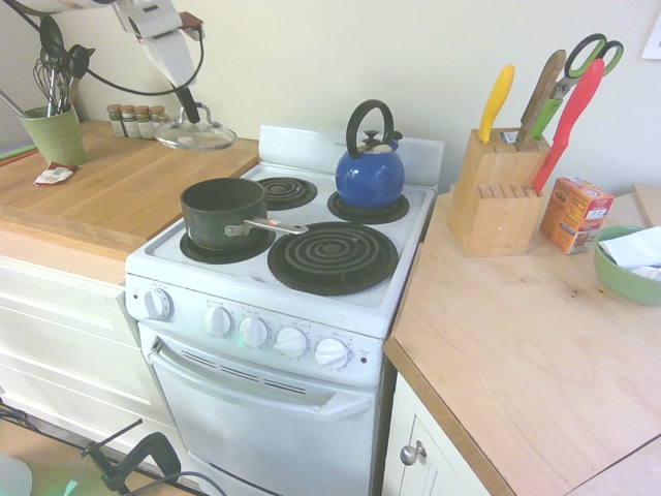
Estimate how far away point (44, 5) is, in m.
0.532
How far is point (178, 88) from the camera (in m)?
0.694
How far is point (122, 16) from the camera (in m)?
0.593
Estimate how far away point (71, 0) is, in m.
0.513
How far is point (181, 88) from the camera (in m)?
0.696
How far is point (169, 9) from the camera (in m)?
0.578
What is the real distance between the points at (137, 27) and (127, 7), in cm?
4.7
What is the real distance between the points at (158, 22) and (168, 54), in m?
0.042
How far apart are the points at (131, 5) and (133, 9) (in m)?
0.009
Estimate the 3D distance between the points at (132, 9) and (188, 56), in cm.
9.4
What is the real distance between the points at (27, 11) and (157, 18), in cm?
17.3
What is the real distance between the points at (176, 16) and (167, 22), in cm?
1.5
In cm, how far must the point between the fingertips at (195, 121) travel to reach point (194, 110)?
2.8
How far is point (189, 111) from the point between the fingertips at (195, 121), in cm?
2.9
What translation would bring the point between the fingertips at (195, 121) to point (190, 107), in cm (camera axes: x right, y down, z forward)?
0.1, -1.5, -3.0
